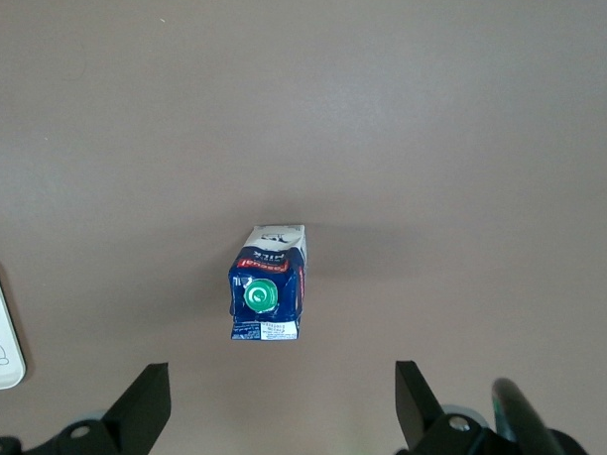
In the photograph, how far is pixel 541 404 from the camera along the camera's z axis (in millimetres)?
623

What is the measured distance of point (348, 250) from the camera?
578 mm

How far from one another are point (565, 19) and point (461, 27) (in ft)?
0.458

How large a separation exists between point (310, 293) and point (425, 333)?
0.193 m

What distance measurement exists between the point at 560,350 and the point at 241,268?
54.2 centimetres

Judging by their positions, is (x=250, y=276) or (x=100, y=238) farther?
(x=100, y=238)

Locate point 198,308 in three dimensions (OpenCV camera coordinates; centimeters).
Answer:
(-16.4, 12.7, 60.1)

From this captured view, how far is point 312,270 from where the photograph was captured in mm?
585

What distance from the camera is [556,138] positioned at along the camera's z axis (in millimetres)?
540

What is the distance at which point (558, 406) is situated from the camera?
624 mm

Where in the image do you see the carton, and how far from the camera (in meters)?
(269,287), 0.378 meters

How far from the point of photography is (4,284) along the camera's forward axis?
60.0 centimetres

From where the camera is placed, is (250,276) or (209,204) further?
(209,204)

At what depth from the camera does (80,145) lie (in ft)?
1.823

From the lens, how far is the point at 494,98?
1.744 feet

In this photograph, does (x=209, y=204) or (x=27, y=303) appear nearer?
(x=209, y=204)

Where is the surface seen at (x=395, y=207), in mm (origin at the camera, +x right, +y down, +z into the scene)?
(135, -29, 564)

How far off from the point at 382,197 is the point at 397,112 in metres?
0.122
